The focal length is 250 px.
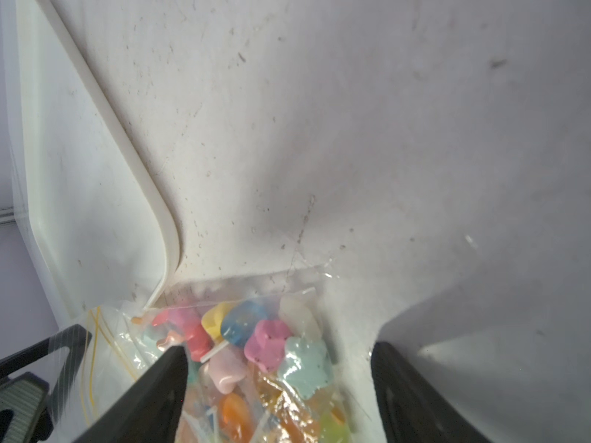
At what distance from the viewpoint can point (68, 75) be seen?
197mm

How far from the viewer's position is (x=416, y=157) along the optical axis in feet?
0.26

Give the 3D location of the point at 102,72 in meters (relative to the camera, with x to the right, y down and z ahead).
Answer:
(-0.144, -0.103, 0.171)

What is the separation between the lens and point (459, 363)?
8.8cm

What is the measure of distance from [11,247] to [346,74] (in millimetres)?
892

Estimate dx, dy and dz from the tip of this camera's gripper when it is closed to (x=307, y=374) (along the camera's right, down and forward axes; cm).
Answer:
(1.2, 1.4, 1.7)

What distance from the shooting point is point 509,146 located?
0.223 ft

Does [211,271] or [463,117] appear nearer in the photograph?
[463,117]

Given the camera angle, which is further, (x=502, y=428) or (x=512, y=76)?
(x=502, y=428)

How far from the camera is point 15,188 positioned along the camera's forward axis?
499 mm

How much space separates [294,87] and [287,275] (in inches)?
3.00

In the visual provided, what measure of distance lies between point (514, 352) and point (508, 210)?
0.132ft

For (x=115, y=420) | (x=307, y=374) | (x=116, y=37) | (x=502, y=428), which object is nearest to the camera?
(x=115, y=420)

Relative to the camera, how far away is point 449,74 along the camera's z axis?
0.07m

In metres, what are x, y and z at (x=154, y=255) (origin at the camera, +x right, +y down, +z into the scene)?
(-0.109, 0.024, 0.184)

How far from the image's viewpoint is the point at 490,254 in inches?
2.98

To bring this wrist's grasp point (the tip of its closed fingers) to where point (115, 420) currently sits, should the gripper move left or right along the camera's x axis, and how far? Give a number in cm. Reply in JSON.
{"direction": "left", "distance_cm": 3.9}

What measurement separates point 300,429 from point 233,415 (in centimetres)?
4.0

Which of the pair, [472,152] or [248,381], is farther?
[248,381]

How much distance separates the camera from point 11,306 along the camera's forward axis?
1.782 ft

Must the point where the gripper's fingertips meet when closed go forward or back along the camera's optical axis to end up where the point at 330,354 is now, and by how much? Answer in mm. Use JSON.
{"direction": "forward", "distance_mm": 20}

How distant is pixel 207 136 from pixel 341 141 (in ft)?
0.24

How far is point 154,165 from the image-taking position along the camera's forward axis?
0.522 feet

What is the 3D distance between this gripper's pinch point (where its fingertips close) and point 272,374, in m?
0.04

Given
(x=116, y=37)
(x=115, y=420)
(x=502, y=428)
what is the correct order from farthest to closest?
(x=116, y=37) → (x=502, y=428) → (x=115, y=420)

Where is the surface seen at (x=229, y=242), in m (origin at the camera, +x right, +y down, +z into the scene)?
(-0.037, 0.011, 0.136)

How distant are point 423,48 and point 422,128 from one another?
20 millimetres
